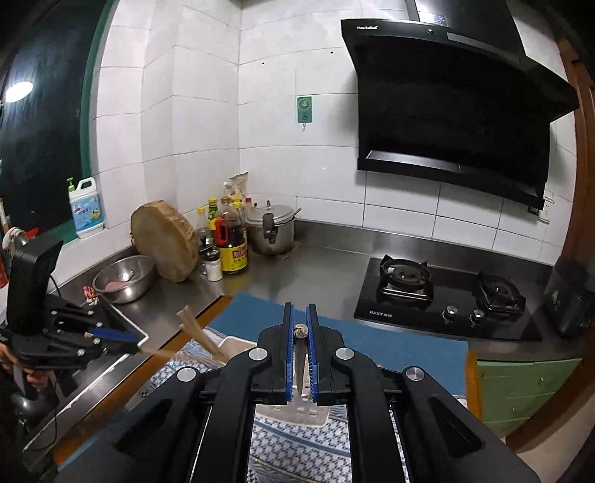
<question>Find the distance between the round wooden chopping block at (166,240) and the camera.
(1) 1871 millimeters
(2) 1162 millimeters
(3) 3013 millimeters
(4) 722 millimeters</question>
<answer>4</answer>
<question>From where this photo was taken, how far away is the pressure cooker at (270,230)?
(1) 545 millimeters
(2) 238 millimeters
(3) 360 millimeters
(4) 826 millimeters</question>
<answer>4</answer>
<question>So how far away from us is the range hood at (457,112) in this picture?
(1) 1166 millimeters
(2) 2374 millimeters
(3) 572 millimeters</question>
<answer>3</answer>
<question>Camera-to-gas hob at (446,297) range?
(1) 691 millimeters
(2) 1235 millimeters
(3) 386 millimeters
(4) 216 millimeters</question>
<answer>1</answer>
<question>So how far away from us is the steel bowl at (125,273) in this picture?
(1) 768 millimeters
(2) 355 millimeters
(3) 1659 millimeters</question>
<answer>1</answer>
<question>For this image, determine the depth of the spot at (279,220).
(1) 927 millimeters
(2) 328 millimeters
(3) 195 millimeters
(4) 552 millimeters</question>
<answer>1</answer>
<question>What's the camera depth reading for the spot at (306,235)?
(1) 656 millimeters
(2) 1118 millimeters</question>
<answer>2</answer>
